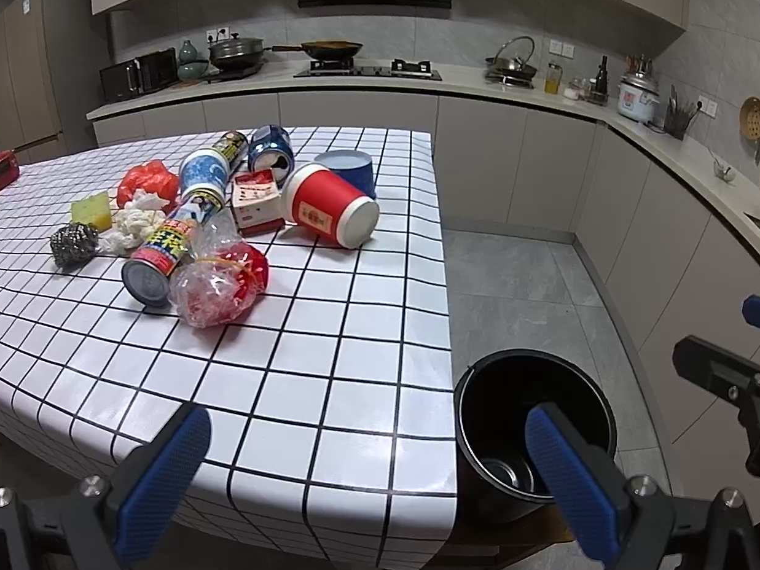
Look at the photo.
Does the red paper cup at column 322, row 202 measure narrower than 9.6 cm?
Yes.

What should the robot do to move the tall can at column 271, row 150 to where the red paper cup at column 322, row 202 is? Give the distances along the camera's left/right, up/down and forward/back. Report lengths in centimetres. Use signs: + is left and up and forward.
[-7.8, -9.9, -10.4]

